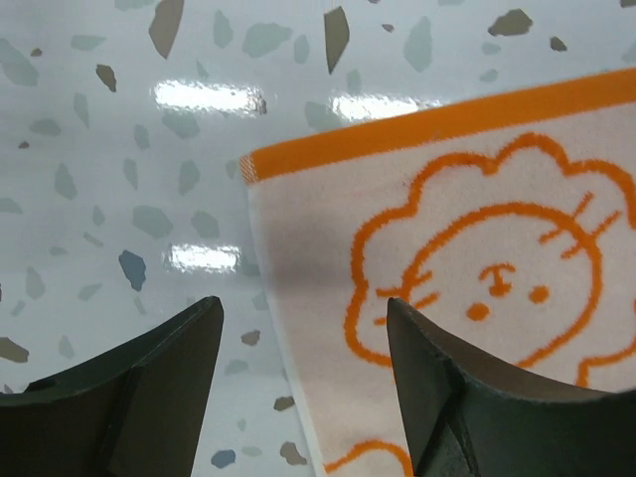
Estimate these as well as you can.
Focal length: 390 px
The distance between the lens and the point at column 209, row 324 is 131 millimetres.
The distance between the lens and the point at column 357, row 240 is 195 millimetres.
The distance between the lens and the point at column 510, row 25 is 171 millimetres.
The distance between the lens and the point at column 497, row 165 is 187 millimetres.
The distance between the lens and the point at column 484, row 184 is 189 millimetres.
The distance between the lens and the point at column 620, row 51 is 175 millimetres.
